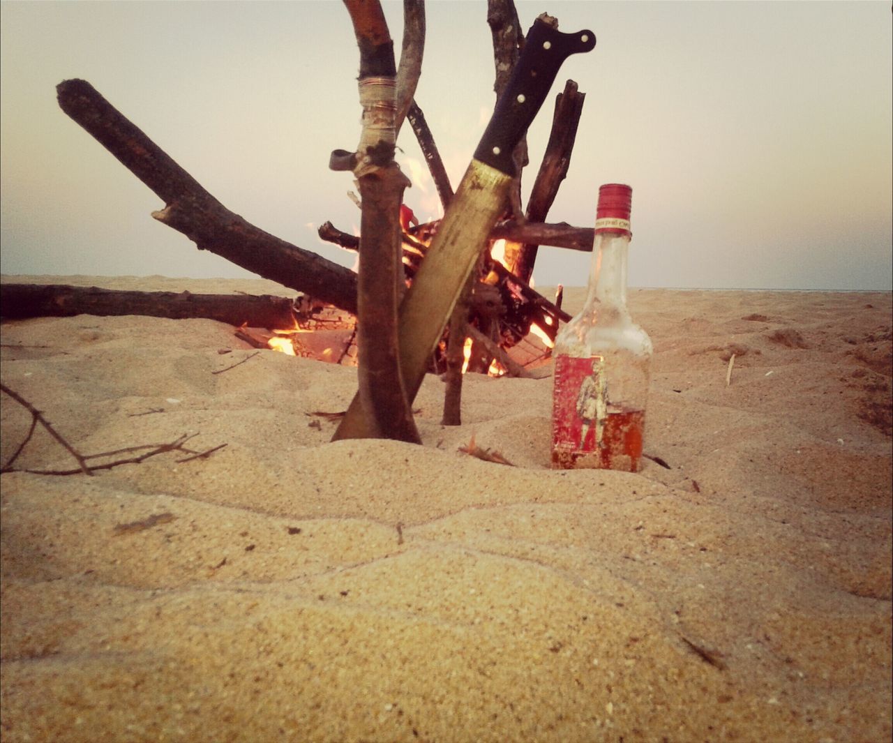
How far are the clear glass bottle at pixel 603,357 and the red label on bottle at pixel 591,420 from each other?
1: 1.0 inches
2: 0.2 inches
3: 0.5 inches
4: 2.1 inches
Answer:
4
What distance separates the thick log at pixel 204,206 from the surface at 773,544?
1: 45.0 inches
2: 6.0 inches
3: 11.7 inches
4: 22.9 inches
Answer:
4
Depth reading at the clear glass bottle at pixel 603,357?
1: 17.2 inches
2: 47.7 inches
3: 28.6 inches
Answer:
3
Who's closer to the camera, the thick log at pixel 204,206 or the surface at 77,547?
1: the surface at 77,547
2: the thick log at pixel 204,206
Answer:
1
How big is the depth gap between the surface at 253,254 and the red label on bottle at pixel 591,420?
1: 2.4 inches
2: 11.6 inches
3: 5.3 inches
Answer:
3
Along the viewing direction, how far away is the machete at pixel 471,211?
1: 29.5 inches
2: 42.7 inches
Answer:
1
